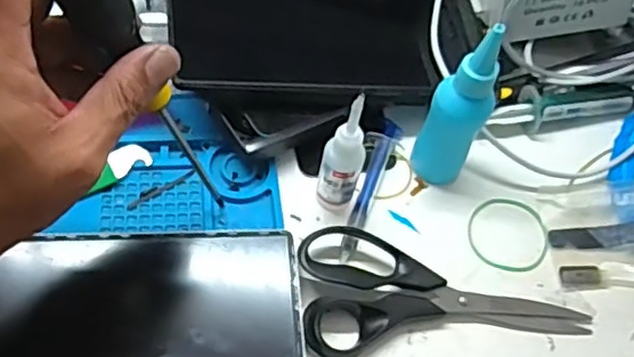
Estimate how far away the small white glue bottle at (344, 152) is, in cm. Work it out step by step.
Opposite edges: (361, 93), (332, 210)
Real span ~ 7.3 cm
Apparent span = sqrt((361 - 332)**2 + (210 - 93)**2) = 121 px
Focal length ~ 670 px
Distance = focal length * real span / apparent span = 670 * 7.3 / 121 = 40.4 cm
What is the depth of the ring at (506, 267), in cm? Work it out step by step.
Opposite edges: (466, 235), (548, 235)
Real span ~ 5.3 cm
Apparent span = 548 - 466 = 82 px
Distance = focal length * real span / apparent span = 670 * 5.3 / 82 = 43.3 cm
